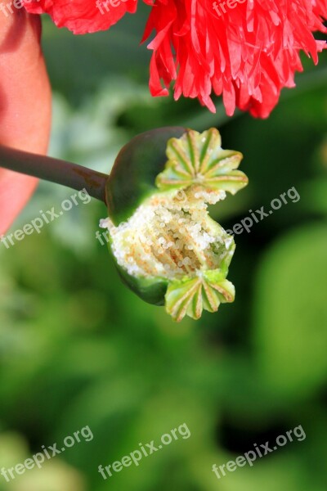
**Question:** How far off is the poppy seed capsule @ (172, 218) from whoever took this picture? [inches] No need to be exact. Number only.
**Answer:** 11

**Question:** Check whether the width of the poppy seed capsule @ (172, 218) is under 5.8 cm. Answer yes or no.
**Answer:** yes

